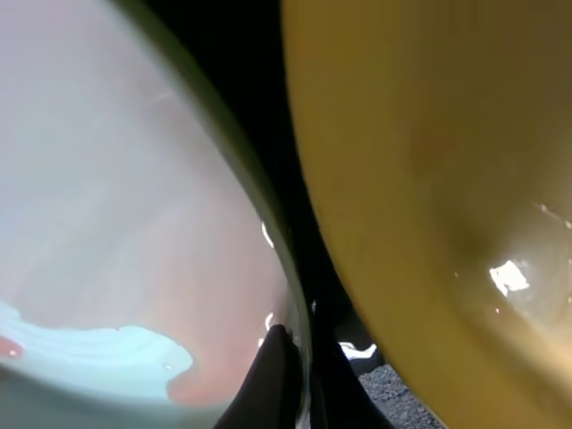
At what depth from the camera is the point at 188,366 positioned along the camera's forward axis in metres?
0.126

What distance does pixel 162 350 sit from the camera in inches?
4.95

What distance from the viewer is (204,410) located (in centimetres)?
13.5

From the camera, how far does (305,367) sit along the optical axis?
0.078m

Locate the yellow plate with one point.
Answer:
(473, 179)

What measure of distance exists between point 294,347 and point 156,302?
54 mm

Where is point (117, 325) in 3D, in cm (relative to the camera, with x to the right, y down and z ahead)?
(-5.5, 3.6, 12.7)

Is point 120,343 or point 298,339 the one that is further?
point 120,343

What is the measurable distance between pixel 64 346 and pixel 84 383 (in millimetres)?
18

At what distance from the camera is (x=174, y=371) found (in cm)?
12.9

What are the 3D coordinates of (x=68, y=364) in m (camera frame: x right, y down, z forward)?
(-0.079, 0.054, 0.141)

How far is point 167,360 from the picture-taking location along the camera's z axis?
0.419ft

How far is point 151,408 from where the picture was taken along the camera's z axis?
14.2cm

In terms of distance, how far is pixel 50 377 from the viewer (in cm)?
14.5

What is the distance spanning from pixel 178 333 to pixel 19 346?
69 mm

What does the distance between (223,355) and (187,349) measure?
0.041 ft
